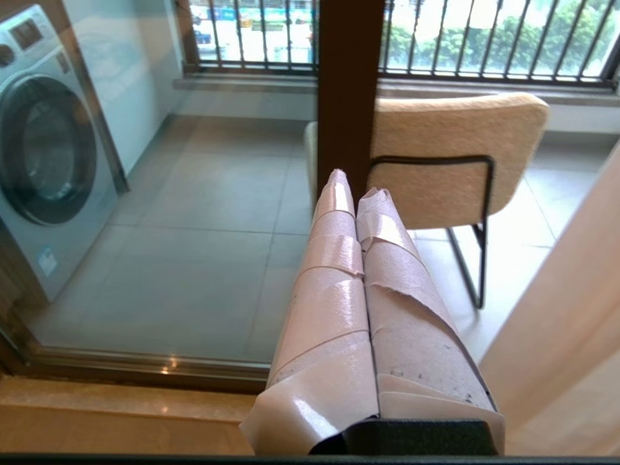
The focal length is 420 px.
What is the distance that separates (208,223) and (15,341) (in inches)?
31.64

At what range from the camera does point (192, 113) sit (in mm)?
715

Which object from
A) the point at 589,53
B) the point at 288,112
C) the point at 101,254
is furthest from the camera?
the point at 589,53

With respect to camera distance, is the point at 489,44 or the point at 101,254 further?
the point at 489,44

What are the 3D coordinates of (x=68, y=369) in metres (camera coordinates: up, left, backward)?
(-0.430, 0.761, -1.315)

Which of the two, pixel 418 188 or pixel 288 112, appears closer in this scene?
pixel 288 112

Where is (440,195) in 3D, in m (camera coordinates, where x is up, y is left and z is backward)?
(0.108, -0.381, -1.223)

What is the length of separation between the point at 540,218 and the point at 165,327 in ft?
5.541

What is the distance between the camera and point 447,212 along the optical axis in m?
1.290

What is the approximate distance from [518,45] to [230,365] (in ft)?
6.864

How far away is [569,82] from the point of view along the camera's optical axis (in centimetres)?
220.4

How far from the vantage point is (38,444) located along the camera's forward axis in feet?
3.981

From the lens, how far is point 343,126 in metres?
0.666

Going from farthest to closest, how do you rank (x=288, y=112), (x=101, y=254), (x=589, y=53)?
(x=589, y=53), (x=101, y=254), (x=288, y=112)

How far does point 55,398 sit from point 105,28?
3.890ft

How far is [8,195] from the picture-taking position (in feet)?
2.937

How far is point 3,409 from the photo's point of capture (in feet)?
4.253

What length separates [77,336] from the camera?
4.159 ft

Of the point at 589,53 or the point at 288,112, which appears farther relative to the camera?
the point at 589,53

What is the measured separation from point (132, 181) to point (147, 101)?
0.612ft

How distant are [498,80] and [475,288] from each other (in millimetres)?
1275

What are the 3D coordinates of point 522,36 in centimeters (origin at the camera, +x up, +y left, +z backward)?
(99.9, -108.3, -211.2)

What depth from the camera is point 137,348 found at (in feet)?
4.180
